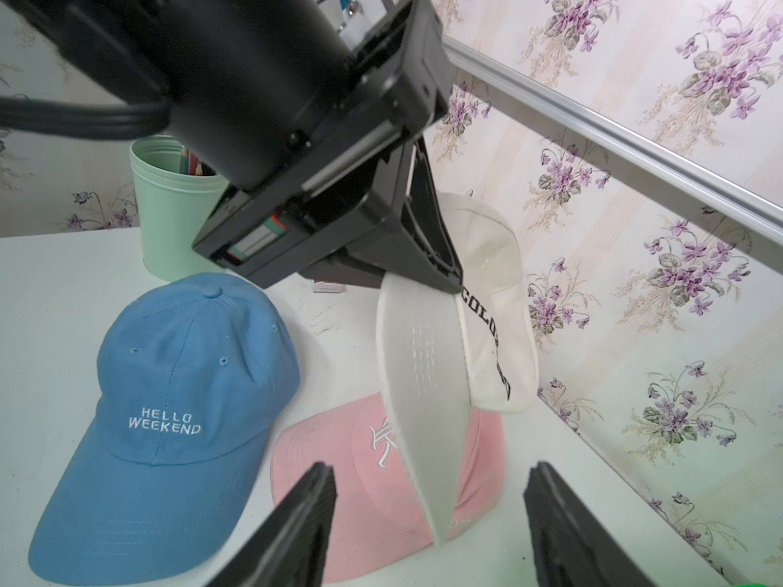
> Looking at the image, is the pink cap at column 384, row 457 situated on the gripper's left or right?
left
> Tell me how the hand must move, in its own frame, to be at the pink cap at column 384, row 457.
0.042m left, 0.193m down and 0.159m forward
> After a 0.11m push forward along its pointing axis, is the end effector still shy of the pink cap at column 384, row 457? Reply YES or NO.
YES
